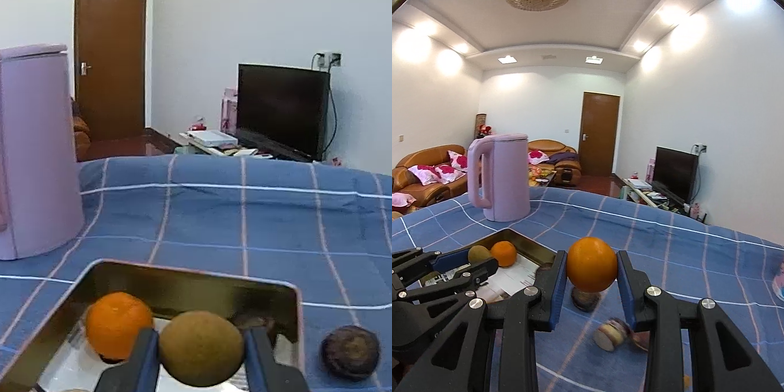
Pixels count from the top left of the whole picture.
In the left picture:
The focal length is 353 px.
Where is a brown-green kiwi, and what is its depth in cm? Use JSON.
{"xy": [201, 349], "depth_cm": 10.7}
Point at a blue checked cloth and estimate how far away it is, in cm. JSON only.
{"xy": [211, 224], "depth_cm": 39.7}
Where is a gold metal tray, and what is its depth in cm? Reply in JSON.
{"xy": [153, 279], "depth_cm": 25.2}
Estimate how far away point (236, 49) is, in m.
2.25
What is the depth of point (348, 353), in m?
0.21
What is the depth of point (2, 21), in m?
2.88
